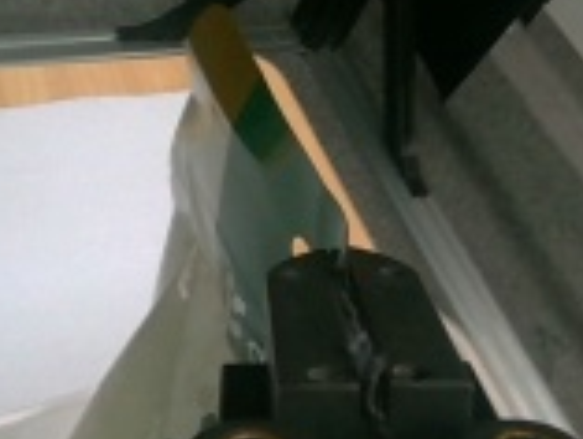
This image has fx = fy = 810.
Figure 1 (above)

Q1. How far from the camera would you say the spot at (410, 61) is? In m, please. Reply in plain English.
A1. The distance between the lens and the spot at (410, 61) is 1.42 m.

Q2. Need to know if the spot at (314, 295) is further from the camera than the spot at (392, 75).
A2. no

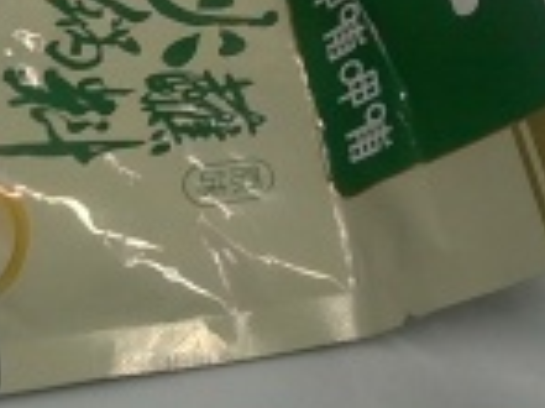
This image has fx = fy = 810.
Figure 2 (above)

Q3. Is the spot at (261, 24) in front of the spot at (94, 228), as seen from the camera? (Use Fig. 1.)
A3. no

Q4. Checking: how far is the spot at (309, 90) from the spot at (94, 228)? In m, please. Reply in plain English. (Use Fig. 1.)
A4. The distance of the spot at (309, 90) from the spot at (94, 228) is about 1.17 m.

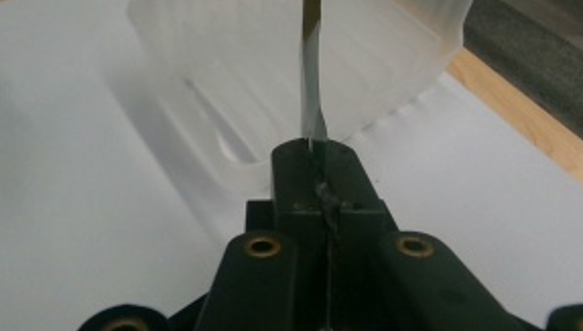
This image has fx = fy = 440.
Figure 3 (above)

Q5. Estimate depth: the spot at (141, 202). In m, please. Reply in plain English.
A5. Seen from the camera, the spot at (141, 202) lies at a depth of 0.31 m.

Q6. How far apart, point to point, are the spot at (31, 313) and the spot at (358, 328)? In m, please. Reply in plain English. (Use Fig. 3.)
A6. From the spot at (31, 313) to the spot at (358, 328) it is 0.26 m.

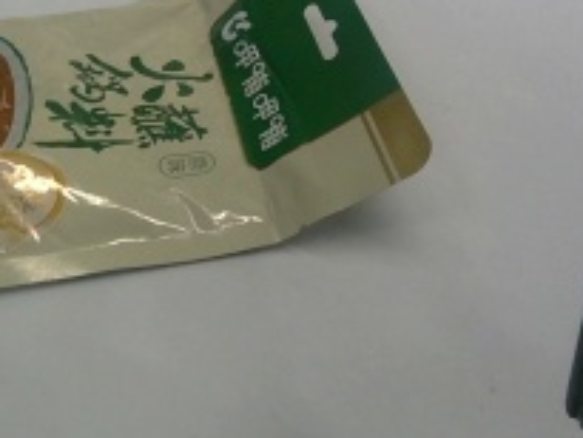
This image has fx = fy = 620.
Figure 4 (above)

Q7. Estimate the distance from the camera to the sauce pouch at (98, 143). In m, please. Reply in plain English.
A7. The z-distance from the camera to the sauce pouch at (98, 143) is 0.19 m.

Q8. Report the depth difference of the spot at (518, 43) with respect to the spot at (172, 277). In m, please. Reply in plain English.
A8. The additional distance from the camera to the spot at (518, 43), beyond the spot at (172, 277), is 0.08 m.

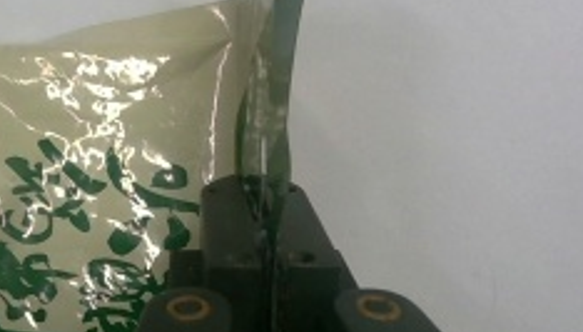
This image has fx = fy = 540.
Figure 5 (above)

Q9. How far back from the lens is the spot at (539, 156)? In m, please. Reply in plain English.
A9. The camera's distance to the spot at (539, 156) comes out to 0.15 m.

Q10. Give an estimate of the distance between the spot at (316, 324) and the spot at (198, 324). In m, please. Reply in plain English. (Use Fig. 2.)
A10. A string stretched from the spot at (316, 324) to the spot at (198, 324) would measure 0.02 m.

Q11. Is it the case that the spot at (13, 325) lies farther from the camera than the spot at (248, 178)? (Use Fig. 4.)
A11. no

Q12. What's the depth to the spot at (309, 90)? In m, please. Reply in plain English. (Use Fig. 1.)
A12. From where the picture was taken, the spot at (309, 90) is about 1.50 m away.

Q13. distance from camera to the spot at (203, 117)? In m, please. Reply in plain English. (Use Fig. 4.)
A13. The distance from the camera to the spot at (203, 117) is 0.20 m.

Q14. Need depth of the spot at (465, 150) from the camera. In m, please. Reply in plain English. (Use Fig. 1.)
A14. The spot at (465, 150) is at a depth of 1.57 m.

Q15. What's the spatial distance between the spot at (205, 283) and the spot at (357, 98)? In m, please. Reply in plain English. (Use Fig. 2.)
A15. The distance separating the spot at (205, 283) and the spot at (357, 98) is roughly 0.05 m.

